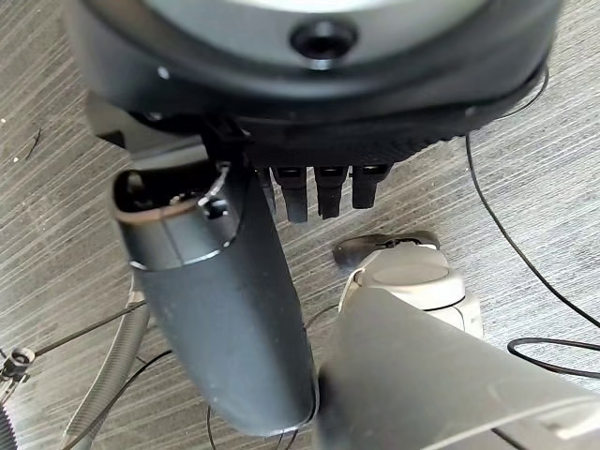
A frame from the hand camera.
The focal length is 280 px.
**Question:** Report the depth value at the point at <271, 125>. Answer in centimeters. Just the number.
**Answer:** 5.7

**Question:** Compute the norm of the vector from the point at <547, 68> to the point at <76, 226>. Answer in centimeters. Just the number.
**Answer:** 101.4

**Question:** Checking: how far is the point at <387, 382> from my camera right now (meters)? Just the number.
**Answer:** 0.091

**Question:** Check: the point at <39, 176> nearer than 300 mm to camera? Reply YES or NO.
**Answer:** NO

